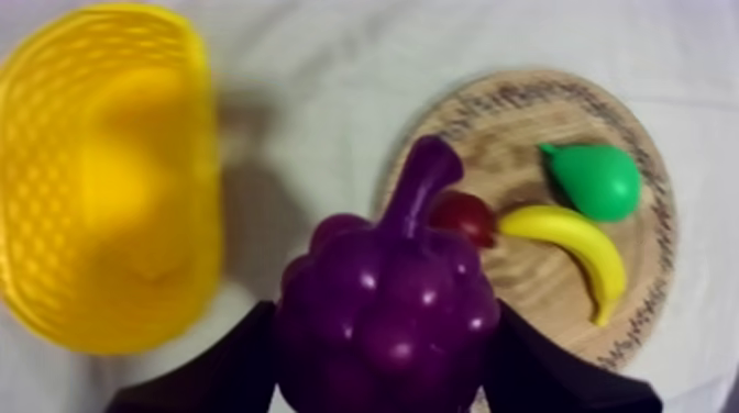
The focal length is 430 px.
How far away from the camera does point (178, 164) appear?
0.348 m

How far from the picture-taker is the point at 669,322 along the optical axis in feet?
1.243

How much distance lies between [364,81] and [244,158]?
4.89 inches

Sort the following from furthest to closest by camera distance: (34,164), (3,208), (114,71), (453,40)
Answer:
(453,40)
(114,71)
(34,164)
(3,208)

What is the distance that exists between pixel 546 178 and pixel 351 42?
216mm

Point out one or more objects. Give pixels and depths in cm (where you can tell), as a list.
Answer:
- grapes [385, 309]
- basket [103, 176]: 33.9 cm
- wooden board [509, 165]: 36.5 cm

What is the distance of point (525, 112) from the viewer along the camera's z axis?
36.5 cm

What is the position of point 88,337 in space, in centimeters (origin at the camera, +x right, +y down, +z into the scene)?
(-20.2, 9.2, 24.7)

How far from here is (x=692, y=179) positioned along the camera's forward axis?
1.236 feet

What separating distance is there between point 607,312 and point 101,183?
1.644ft

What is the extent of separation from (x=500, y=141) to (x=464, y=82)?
0.204ft

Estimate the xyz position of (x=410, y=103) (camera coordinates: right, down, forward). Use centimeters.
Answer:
(3.7, -9.3, 36.4)

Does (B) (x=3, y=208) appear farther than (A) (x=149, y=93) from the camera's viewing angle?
No

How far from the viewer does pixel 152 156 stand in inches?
13.61

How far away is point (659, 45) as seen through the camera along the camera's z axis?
1.221 ft

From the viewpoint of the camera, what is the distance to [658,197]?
370 mm

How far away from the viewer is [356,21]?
0.360 meters

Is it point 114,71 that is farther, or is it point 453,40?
point 453,40
